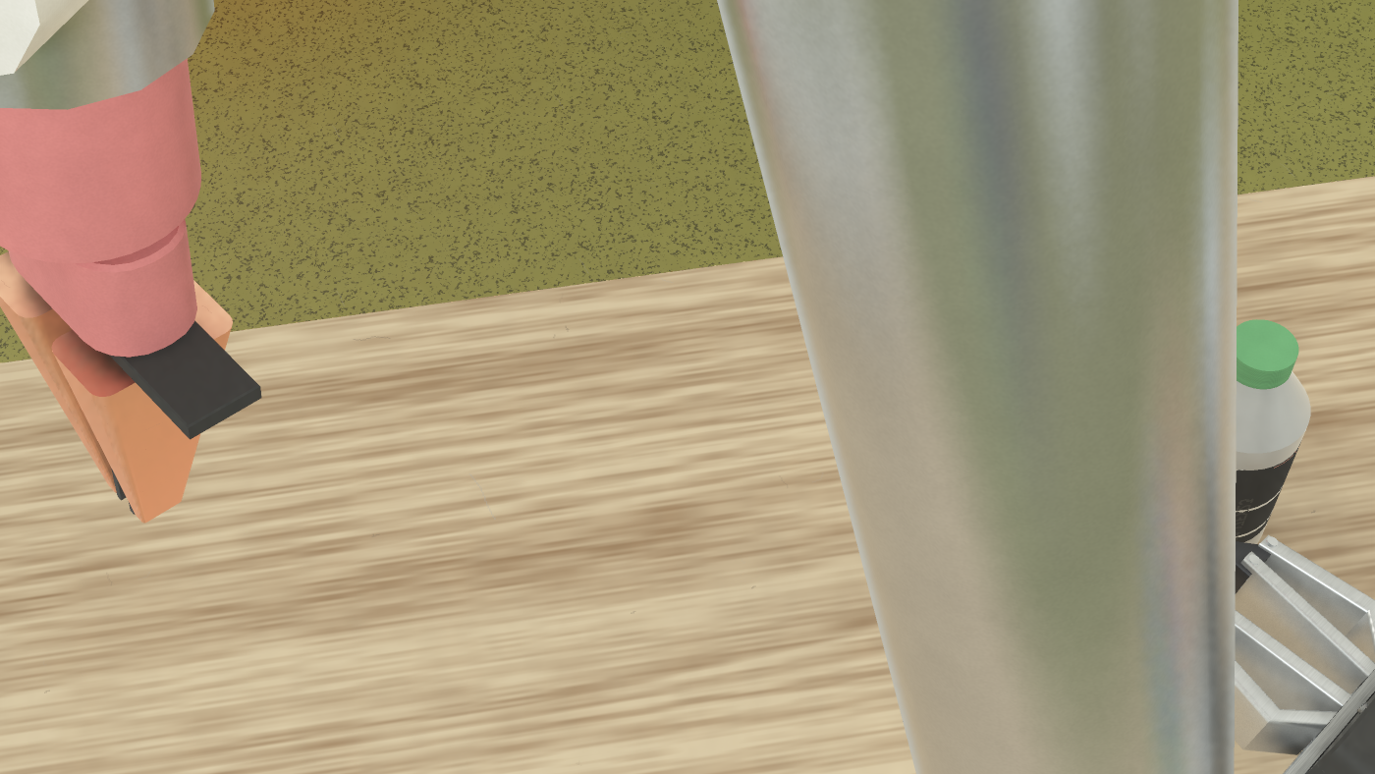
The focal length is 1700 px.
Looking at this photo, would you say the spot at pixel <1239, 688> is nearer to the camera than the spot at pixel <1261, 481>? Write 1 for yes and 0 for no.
1
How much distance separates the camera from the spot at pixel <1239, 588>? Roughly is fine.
68 cm
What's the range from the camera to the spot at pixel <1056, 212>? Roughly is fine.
24 cm
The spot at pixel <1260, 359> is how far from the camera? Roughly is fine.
76 cm
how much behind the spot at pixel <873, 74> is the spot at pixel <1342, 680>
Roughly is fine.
43 cm
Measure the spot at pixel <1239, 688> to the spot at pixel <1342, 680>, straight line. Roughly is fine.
6 cm
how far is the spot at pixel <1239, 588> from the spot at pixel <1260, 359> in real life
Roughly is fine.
12 cm
